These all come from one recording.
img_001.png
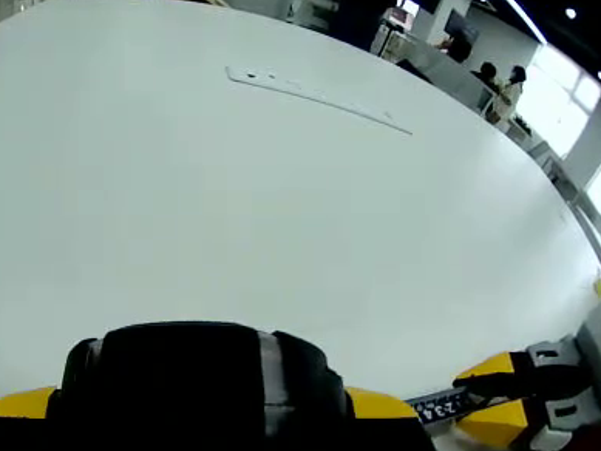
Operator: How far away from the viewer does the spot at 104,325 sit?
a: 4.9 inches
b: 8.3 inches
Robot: a: 4.9 inches
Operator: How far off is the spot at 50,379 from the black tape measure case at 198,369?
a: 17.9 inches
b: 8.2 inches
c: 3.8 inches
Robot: c: 3.8 inches
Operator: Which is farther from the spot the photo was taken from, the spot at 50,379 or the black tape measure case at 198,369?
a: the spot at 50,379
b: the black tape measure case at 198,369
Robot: a: the spot at 50,379
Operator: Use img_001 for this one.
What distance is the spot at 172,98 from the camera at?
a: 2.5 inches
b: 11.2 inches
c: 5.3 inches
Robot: b: 11.2 inches
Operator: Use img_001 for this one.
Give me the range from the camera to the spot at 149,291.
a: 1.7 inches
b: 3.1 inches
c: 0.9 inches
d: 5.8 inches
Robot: d: 5.8 inches
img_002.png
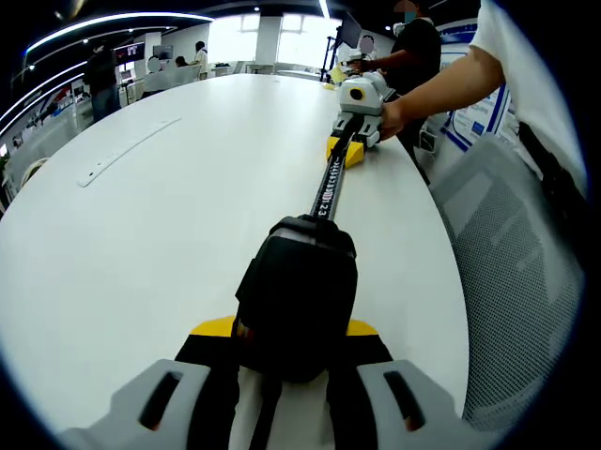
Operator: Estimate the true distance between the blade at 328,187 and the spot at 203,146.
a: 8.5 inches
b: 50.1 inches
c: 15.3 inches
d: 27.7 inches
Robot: a: 8.5 inches
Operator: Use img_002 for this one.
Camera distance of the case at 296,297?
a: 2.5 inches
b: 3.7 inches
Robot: a: 2.5 inches
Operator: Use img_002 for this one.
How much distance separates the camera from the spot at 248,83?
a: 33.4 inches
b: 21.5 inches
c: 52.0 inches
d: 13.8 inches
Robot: a: 33.4 inches
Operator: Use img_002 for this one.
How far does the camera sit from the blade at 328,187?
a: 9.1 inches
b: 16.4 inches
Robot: a: 9.1 inches
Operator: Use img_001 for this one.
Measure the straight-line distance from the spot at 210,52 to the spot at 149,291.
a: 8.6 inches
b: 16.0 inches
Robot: b: 16.0 inches
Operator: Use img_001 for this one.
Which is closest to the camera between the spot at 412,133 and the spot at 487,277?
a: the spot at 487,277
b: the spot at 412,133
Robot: a: the spot at 487,277
